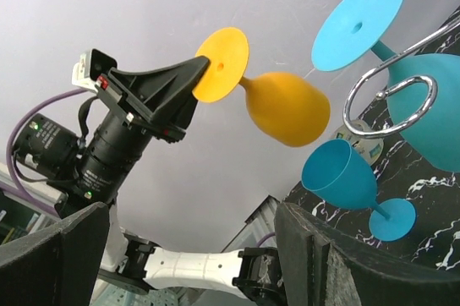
**You're trying to reach the stem near x=380, y=53. Move left or right? Tell me briefly.**
right

**With 2 in more along my pointing direction, would I still be short of the stem near x=380, y=53? (yes/no)**
Yes.

